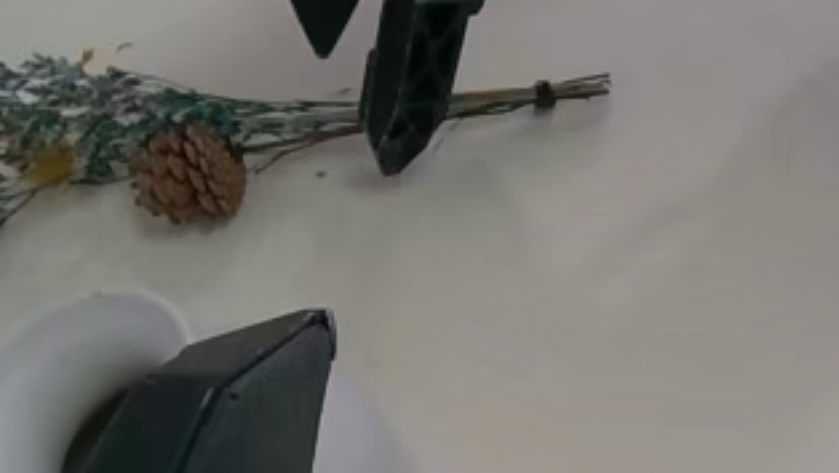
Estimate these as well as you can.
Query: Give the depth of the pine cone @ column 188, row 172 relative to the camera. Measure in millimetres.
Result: 366 mm.
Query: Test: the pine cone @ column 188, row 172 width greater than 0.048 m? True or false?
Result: False.
